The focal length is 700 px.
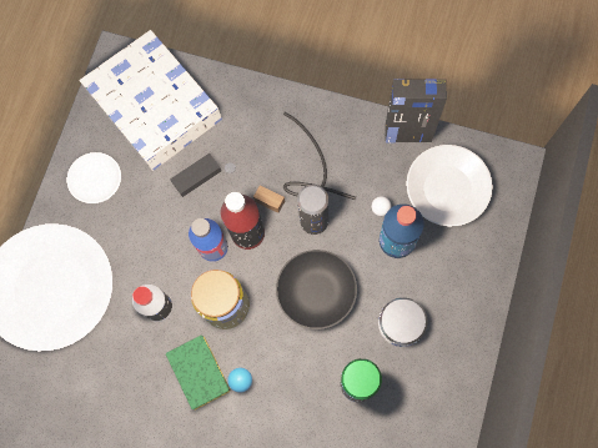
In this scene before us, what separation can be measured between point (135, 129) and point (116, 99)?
71 millimetres

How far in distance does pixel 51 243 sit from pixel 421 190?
0.689 meters

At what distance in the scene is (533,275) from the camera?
1137 millimetres

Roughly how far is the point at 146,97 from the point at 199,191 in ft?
0.646

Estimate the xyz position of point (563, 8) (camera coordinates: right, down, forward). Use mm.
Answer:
(848, -690, 2261)

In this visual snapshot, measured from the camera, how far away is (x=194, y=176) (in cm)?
133.4

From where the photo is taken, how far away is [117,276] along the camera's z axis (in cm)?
130.6

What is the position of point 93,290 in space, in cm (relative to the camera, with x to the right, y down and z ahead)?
(-37.2, 12.1, 129.3)

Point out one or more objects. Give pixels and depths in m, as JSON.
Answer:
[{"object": "bottle", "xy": [152, 303], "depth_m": 1.186}, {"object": "block", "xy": [195, 175], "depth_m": 1.334}, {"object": "can", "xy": [313, 209], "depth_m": 1.186}]

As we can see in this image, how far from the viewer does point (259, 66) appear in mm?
2244

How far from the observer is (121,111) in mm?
1340

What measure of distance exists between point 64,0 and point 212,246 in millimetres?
1469

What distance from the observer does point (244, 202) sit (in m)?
1.138

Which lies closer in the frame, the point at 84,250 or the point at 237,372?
the point at 237,372

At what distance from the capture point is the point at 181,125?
4.356 ft

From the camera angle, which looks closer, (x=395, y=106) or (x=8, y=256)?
(x=395, y=106)

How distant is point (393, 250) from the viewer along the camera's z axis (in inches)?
48.99
